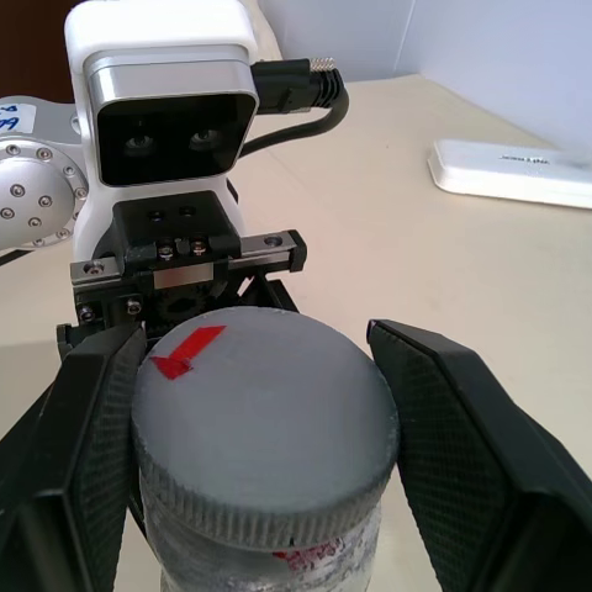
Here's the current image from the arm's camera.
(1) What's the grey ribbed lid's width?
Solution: Maybe 4 centimeters.
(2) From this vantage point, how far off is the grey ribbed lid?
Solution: 8 centimeters, roughly.
